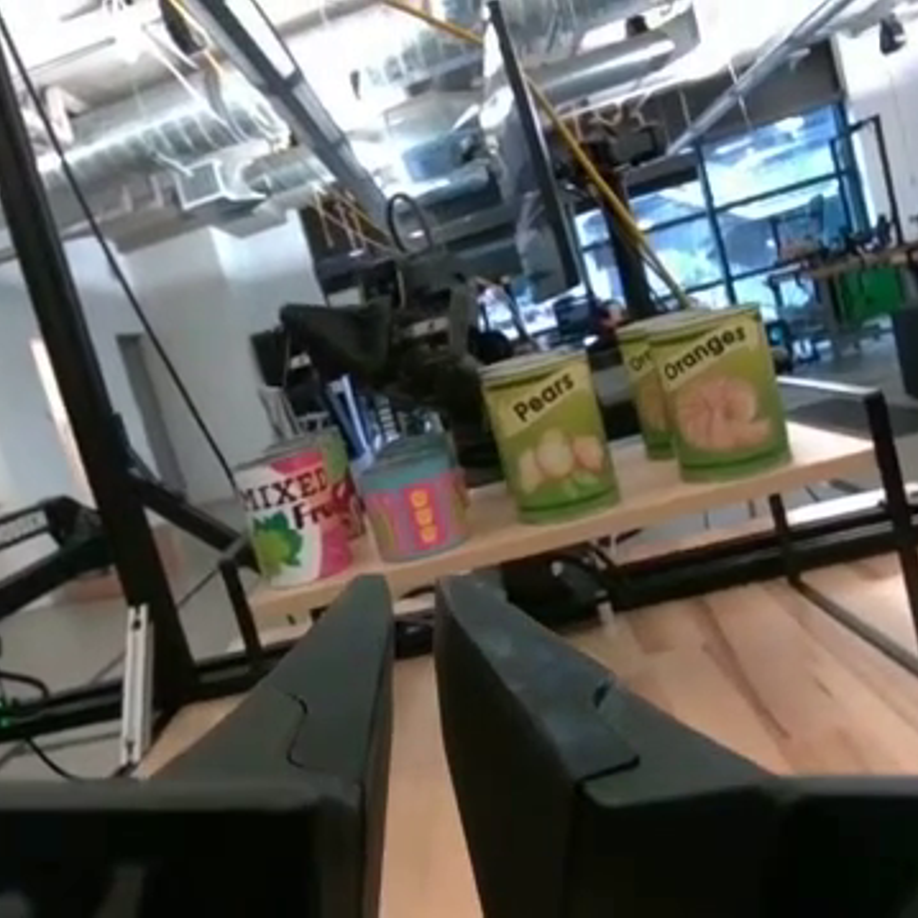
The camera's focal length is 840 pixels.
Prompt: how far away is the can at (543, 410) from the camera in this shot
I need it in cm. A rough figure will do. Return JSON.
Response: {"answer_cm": 51}

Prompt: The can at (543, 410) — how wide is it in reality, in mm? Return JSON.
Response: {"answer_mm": 65}

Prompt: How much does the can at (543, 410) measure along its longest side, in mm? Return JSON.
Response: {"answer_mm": 103}

